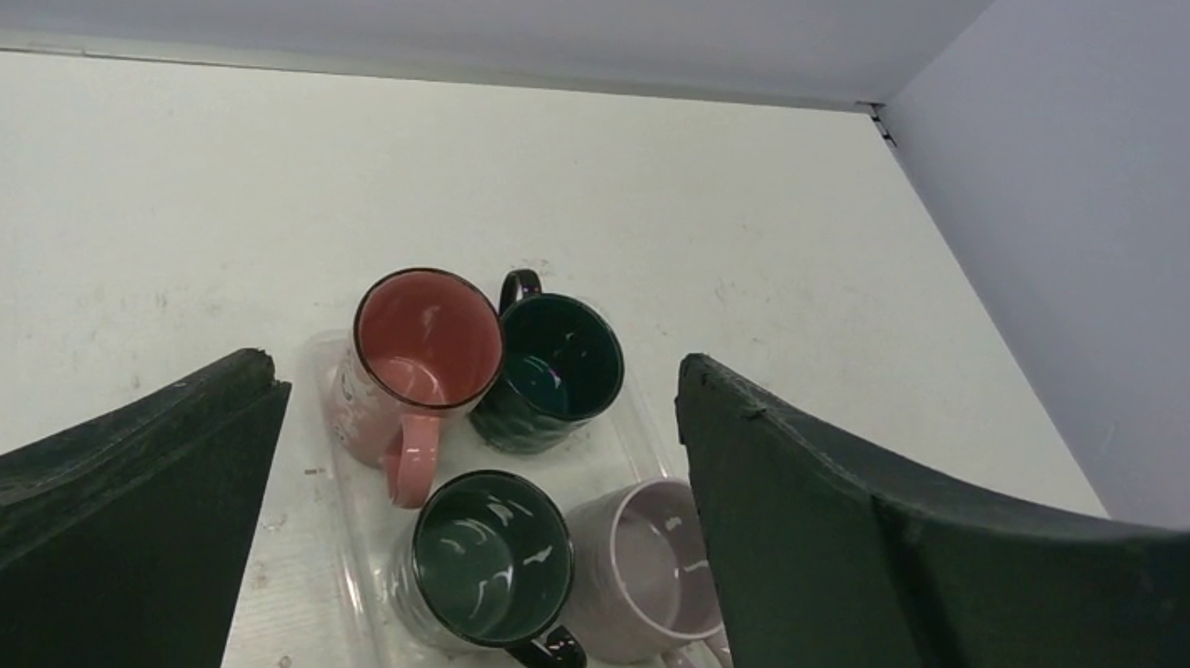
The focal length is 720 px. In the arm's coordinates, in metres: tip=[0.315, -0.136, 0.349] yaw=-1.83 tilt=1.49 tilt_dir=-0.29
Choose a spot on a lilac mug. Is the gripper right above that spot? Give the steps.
Lilac mug: pixel (642, 625)
Spot straight below the gripper: (300, 624)
Gap right in the picture ≈ 0.174 m
Gap up in the picture ≈ -0.001 m
Picture right, in the arm's axes = (cos(yaw), sin(yaw)) = (cos(-1.83), sin(-1.83)) = (-0.256, -0.967)
Picture up, in the arm's axes = (-sin(yaw), cos(yaw)) = (0.967, -0.256)
Move = gap right × picture right + gap up × picture up = 0.174 × (-0.256, -0.967) + (-0.001) × (0.967, -0.256) = (-0.046, -0.168) m
Goal = tip + move = (0.315, -0.136) + (-0.046, -0.168) = (0.269, -0.304) m
Distance to move = √((-0.046)² + (-0.168)²) = 0.174 m
Lined up (within 0.02 m)? 0.174 ≥ 0.02, so no
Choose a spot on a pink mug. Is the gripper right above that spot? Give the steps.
Pink mug: pixel (422, 360)
Spot straight below the gripper: (300, 624)
Gap right in the picture ≈ 0.049 m
Gap up in the picture ≈ 0.161 m
Picture right, in the arm's axes = (cos(yaw), sin(yaw)) = (cos(-1.83), sin(-1.83)) = (-0.256, -0.967)
Picture up, in the arm's axes = (-sin(yaw), cos(yaw)) = (0.967, -0.256)
Move = gap right × picture right + gap up × picture up = 0.049 × (-0.256, -0.967) + 0.161 × (0.967, -0.256) = (0.143, -0.089) m
Goal = tip + move = (0.315, -0.136) + (0.143, -0.089) = (0.458, -0.225) m
Distance to move = √(0.143² + (-0.089)²) = 0.168 m
Lined up (within 0.02 m)? 0.168 ≥ 0.02, so no
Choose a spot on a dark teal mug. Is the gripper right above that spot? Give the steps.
Dark teal mug: pixel (554, 388)
Spot straight below the gripper: (300, 624)
Gap right in the picture ≈ 0.151 m
Gap up in the picture ≈ 0.163 m
Picture right, in the arm's axes = (cos(yaw), sin(yaw)) = (cos(-1.83), sin(-1.83)) = (-0.256, -0.967)
Picture up, in the arm's axes = (-sin(yaw), cos(yaw)) = (0.967, -0.256)
Move = gap right × picture right + gap up × picture up = 0.151 × (-0.256, -0.967) + 0.163 × (0.967, -0.256) = (0.119, -0.188) m
Goal = tip + move = (0.315, -0.136) + (0.119, -0.188) = (0.434, -0.324) m
Distance to move = √(0.119² + (-0.188)²) = 0.222 m
Lined up (within 0.02 m)? 0.222 ≥ 0.02, so no
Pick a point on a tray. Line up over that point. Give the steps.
Tray: pixel (604, 458)
Spot straight below the gripper: (300, 624)
Gap right in the picture ≈ 0.199 m
Gap up in the picture ≈ 0.125 m
Picture right, in the arm's axes = (cos(yaw), sin(yaw)) = (cos(-1.83), sin(-1.83)) = (-0.256, -0.967)
Picture up, in the arm's axes = (-sin(yaw), cos(yaw)) = (0.967, -0.256)
Move = gap right × picture right + gap up × picture up = 0.199 × (-0.256, -0.967) + 0.125 × (0.967, -0.256) = (0.070, -0.224) m
Goal = tip + move = (0.315, -0.136) + (0.070, -0.224) = (0.385, -0.360) m
Distance to move = √(0.070² + (-0.224)²) = 0.235 m
Lined up to begin with (within 0.02 m)? 0.235 ≥ 0.02, so no
